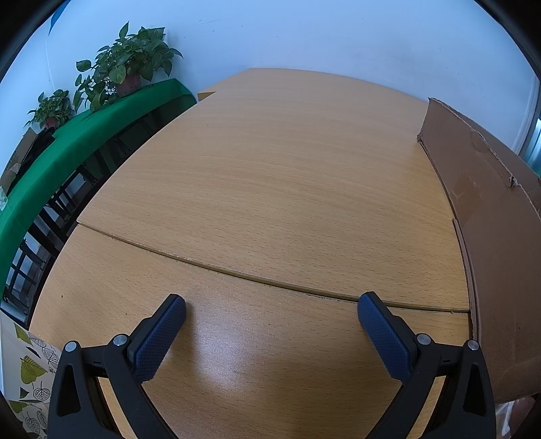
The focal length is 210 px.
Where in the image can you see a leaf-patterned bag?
(27, 382)

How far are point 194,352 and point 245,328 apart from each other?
0.03 metres

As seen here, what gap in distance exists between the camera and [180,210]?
158mm

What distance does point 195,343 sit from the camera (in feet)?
0.33

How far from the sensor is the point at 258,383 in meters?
0.09

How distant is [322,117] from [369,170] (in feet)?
0.44

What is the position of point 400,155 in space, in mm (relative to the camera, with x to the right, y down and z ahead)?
(163, -98, 209)

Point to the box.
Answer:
[497,236]

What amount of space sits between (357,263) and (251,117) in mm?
250

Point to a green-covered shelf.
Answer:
[68,152]

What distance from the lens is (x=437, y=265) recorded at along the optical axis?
0.12 m

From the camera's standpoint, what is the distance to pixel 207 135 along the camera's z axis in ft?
0.78

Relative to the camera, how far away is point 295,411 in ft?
0.25

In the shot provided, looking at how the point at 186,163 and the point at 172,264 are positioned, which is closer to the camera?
the point at 172,264

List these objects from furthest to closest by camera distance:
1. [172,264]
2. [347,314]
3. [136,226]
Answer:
1. [136,226]
2. [172,264]
3. [347,314]

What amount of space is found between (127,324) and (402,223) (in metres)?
0.22

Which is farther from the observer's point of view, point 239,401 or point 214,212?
point 214,212

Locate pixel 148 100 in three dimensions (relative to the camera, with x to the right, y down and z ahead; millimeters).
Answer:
(-484, -538, 601)

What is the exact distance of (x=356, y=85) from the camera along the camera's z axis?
45.0cm

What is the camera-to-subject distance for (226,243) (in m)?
0.14
